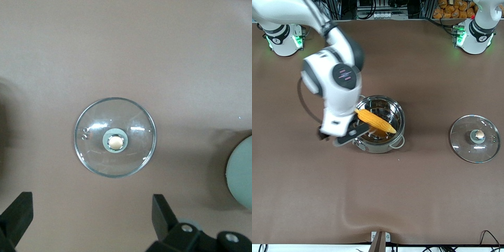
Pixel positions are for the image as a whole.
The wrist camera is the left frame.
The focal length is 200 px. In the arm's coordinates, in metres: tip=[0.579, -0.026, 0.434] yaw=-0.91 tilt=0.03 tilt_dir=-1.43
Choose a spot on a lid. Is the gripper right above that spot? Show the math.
Lid: at (115, 137)
Spot straight below the gripper: (98, 133)
Gap right in the image ≈ 0.046 m
Gap up in the image ≈ -0.003 m
Image right, in the arm's axes = (cos(yaw), sin(yaw)) = (cos(-0.91), sin(-0.91)) = (0.614, -0.790)
Image up, in the arm's axes = (-sin(yaw), cos(yaw)) = (0.790, 0.614)
Move = gap right × image right + gap up × image up = 0.046 × (0.614, -0.790) + (-0.003) × (0.790, 0.614) = (0.026, -0.038) m
Target = tip + move = (0.579, -0.026) + (0.026, -0.038) = (0.605, -0.064) m
Length of the move = √(0.026² + (-0.038)²) = 0.046 m
Lined up (within 0.02 m)? 0.046 ≥ 0.02, so no
